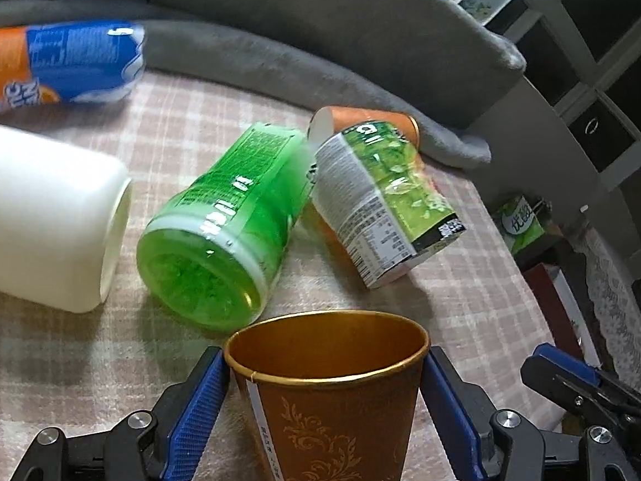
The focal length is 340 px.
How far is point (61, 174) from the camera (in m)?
0.097
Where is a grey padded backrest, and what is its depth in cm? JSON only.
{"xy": [275, 6], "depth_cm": 27.7}
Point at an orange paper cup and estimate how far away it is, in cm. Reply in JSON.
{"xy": [331, 427], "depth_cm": 8.7}
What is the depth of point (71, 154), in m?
0.105
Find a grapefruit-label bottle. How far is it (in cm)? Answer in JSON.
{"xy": [381, 200], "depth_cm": 20.3}
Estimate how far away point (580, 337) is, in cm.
66.3
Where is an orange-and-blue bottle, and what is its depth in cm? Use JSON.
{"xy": [65, 64], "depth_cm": 14.9}
